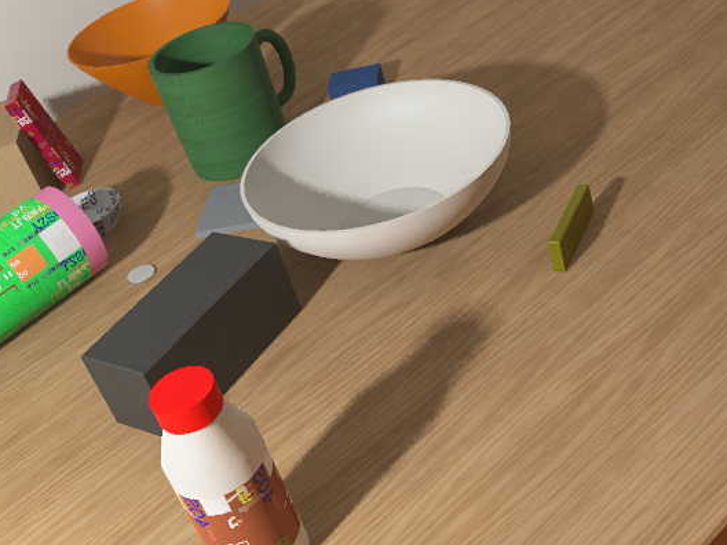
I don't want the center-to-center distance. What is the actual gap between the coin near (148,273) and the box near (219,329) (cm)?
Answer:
8.5
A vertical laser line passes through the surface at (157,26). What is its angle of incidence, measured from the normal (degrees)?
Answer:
54
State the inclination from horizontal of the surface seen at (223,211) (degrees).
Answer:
0
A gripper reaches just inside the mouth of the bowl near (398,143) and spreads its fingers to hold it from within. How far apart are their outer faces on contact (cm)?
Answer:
17.5
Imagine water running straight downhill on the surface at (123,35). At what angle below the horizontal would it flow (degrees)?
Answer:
55
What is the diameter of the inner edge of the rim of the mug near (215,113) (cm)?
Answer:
7.5
